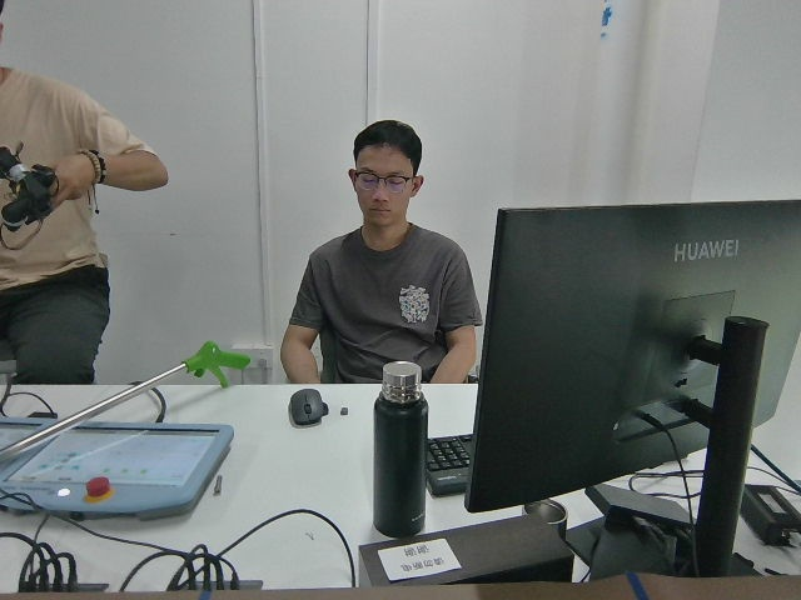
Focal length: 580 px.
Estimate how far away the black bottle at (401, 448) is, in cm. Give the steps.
Real size ≈ 6.4 cm
Edges: (375, 448), (425, 449)
Apparent size = √((425 − 375)² + (449 − 448)²) = 50 px
Distance = focal length × real size ÷ apparent size = 580 × 6.4 ÷ 50 = 74.2 cm
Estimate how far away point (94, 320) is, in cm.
143.7
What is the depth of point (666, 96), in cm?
182.4
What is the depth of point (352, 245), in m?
1.60
